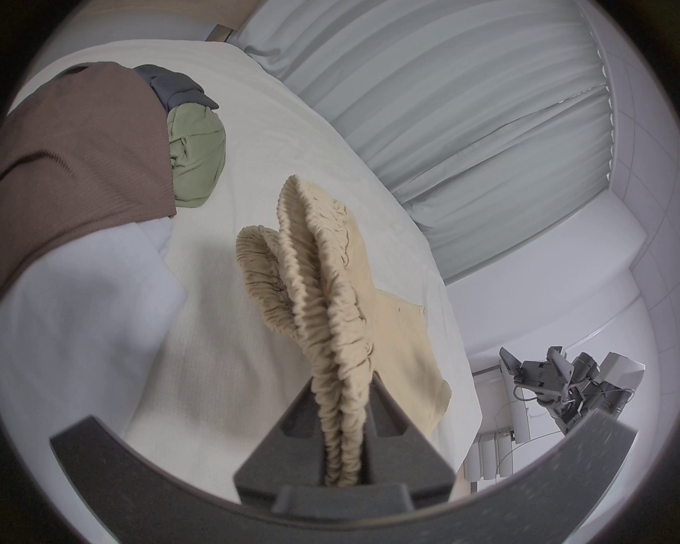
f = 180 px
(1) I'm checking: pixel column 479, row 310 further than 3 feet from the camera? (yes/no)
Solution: yes
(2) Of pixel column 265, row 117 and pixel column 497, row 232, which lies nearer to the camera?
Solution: pixel column 265, row 117
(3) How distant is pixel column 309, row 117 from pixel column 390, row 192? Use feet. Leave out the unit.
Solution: 2.6
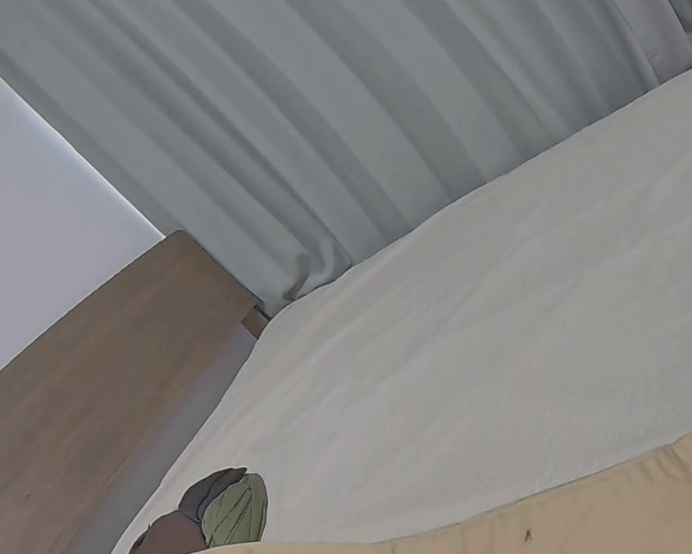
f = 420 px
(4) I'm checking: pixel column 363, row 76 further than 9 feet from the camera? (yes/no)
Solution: no
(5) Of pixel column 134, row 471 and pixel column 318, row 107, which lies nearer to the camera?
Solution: pixel column 134, row 471
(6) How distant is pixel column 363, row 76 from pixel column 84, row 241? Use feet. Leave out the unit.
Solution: 3.2
